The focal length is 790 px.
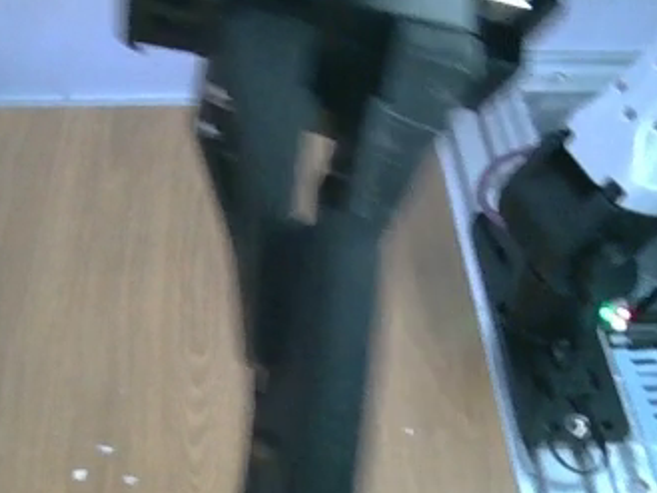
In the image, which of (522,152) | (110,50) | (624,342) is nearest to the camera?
(624,342)

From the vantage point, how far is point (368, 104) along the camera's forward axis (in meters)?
0.174

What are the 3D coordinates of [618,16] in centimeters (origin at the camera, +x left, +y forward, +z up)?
(-26.5, 75.6, 20.9)

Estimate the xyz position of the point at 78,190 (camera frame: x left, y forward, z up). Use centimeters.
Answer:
(19.9, 62.0, 4.4)

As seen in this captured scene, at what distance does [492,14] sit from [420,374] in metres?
0.366

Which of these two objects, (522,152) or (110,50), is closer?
(522,152)

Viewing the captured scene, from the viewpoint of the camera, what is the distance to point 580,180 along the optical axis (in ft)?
1.483

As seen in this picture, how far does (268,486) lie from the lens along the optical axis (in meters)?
0.155

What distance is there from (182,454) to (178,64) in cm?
39.8

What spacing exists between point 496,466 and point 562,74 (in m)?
0.417

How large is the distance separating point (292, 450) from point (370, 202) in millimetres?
58

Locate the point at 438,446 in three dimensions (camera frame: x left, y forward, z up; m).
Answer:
(-0.070, 0.497, -0.128)

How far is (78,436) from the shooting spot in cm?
47.9

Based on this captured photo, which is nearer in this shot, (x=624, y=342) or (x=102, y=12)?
(x=624, y=342)

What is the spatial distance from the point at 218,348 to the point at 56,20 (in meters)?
0.355

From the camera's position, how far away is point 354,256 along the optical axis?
0.147 metres

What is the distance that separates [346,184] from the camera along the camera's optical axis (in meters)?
0.174

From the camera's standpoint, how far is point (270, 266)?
0.171 meters

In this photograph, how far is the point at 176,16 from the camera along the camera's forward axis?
19.1 centimetres

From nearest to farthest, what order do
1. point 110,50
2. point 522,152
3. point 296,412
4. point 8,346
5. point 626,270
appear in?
point 296,412, point 626,270, point 8,346, point 522,152, point 110,50

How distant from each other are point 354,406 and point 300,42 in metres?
0.079

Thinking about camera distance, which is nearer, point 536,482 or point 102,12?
point 536,482

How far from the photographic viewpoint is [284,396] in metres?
0.156
